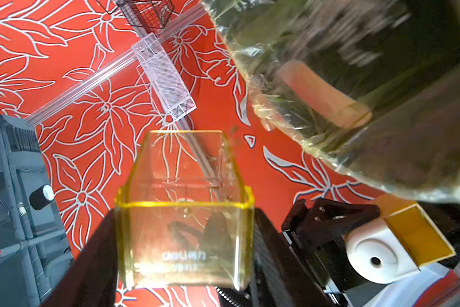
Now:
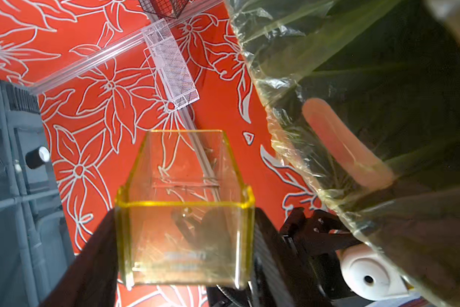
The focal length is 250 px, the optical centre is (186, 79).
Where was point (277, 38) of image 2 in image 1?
[247, 9]
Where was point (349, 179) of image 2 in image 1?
[329, 124]
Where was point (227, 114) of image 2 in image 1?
[226, 120]
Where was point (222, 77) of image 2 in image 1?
[217, 83]
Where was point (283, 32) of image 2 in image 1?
[253, 3]
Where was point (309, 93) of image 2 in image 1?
[286, 57]
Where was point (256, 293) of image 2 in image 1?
on the gripper
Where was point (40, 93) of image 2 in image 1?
[37, 124]
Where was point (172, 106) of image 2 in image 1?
[170, 119]
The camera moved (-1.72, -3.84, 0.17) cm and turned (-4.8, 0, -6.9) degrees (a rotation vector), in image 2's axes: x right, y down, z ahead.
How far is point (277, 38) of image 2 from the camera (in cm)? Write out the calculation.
Match in image 1: (247, 9)
Lens distortion: small, but non-square pixels can throw off triangulation
Depth ≈ 22.8 cm
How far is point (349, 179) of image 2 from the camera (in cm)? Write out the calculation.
Match in image 1: (329, 124)
Lens distortion: small, but non-square pixels can throw off triangulation
Depth ≈ 16.8 cm
